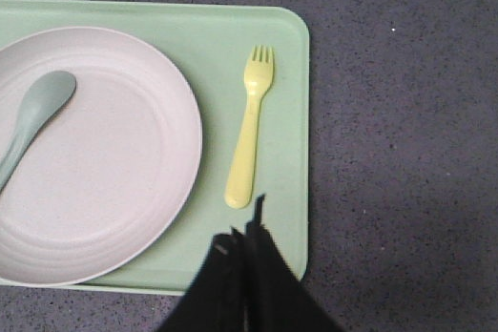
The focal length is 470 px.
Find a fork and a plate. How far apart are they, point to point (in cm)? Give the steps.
Fork: at (260, 62), depth ≈ 43.2 cm
Plate: at (104, 178), depth ≈ 40.2 cm
Offset across the image ≈ 17.1 cm
Depth offset = 43.2 - 40.2 = 3.0 cm
Straight-line distance = √(offset across the image² + depth offset²) = √(17.1² + 3.0²) = 17.4 cm
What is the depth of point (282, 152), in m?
0.409
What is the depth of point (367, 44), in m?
0.450
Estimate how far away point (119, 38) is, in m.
0.424
